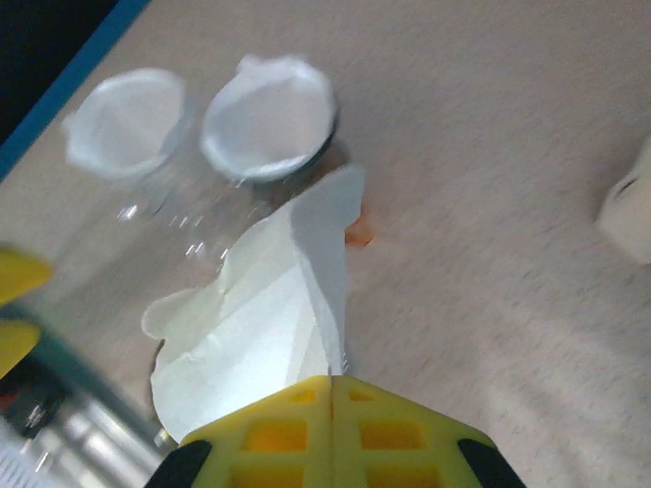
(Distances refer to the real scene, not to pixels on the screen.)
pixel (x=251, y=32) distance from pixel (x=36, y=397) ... 557 millimeters
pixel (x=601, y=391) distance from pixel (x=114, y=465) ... 478 millimeters
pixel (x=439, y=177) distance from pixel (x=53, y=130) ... 593 millimeters
